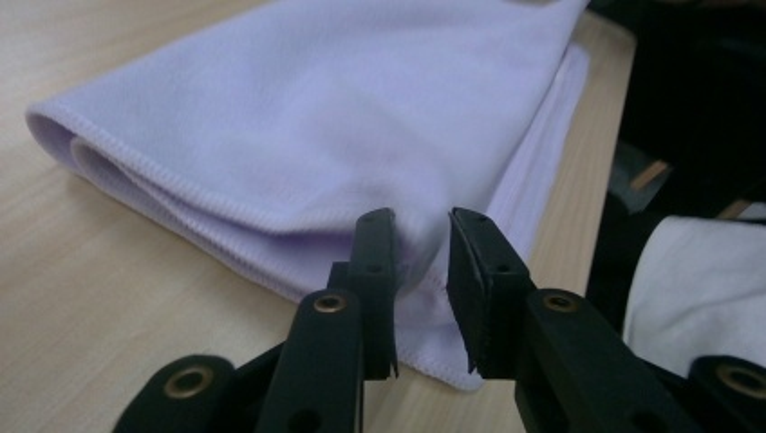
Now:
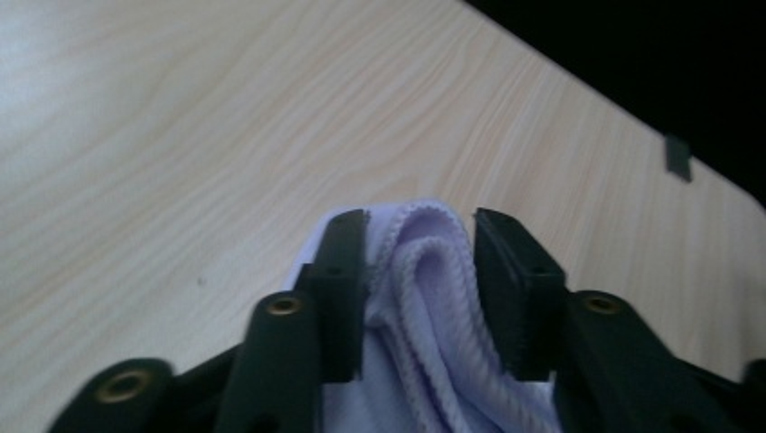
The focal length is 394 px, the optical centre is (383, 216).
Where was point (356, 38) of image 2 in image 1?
out of view
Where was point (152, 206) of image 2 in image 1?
out of view
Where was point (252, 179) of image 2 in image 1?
out of view
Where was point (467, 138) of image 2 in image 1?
out of view
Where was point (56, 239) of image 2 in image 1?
out of view
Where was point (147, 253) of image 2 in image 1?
out of view
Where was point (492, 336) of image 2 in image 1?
on the gripper
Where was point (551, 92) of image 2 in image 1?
out of view
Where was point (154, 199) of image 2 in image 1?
out of view
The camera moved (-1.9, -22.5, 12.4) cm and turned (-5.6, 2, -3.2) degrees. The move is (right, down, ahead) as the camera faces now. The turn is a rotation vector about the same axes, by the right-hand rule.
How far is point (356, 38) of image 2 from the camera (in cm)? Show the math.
In image 1: out of view, so can't triangulate
Depth by eye: about 25.7 cm
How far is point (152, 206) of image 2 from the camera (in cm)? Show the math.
In image 1: out of view, so can't triangulate
Depth by eye: about 15.9 cm
